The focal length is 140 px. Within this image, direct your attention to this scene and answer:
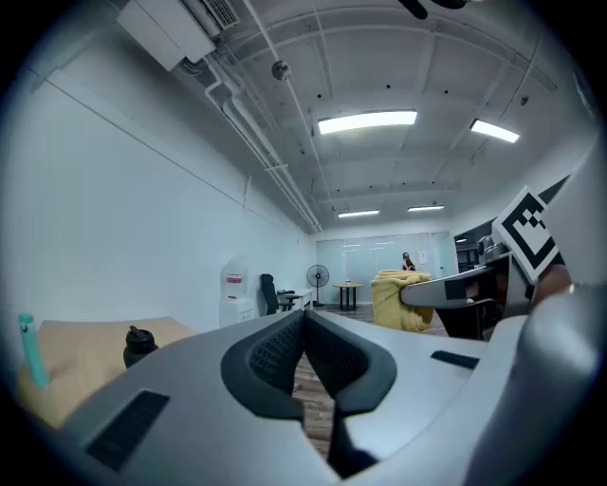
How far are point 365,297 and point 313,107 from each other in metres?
5.109

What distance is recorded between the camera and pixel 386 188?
3.974 m

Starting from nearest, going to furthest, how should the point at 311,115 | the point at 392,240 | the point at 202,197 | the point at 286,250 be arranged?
the point at 202,197, the point at 311,115, the point at 286,250, the point at 392,240

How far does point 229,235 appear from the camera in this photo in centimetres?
190.1

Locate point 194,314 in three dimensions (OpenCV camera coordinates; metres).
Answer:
(-1.196, 0.807, 1.235)

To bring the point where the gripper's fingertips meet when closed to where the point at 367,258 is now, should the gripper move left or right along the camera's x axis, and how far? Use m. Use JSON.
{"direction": "right", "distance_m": 2.118}

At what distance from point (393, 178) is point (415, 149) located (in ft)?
3.641

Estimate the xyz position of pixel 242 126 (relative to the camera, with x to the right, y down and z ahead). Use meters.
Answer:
(-0.825, -1.509, 1.512)

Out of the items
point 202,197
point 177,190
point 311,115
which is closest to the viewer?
point 177,190

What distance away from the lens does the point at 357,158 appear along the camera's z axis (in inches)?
118.76

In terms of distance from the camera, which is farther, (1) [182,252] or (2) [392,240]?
(2) [392,240]

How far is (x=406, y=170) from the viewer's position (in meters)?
3.127

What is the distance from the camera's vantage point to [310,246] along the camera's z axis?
5.410 metres

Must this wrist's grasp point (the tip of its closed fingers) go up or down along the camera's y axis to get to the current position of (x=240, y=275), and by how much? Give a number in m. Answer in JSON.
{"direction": "down", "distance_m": 0.389}

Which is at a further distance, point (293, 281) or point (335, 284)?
point (335, 284)

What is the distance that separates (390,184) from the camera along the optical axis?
3797mm

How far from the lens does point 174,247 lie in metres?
1.148

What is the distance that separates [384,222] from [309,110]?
4.226 m

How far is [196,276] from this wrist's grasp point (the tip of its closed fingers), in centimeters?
176.6

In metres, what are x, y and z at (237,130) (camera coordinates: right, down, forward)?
(-0.907, -1.490, 1.551)

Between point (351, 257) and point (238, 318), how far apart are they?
4.106 m

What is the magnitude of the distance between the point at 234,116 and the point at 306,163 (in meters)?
2.250

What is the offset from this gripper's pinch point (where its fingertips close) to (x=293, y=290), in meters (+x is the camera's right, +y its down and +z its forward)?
(-0.251, 1.034, 2.887)

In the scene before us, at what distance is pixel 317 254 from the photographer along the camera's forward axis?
17.272 ft

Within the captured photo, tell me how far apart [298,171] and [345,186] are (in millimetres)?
1535

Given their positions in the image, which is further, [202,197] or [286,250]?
[286,250]

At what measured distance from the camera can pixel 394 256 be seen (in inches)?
170.43
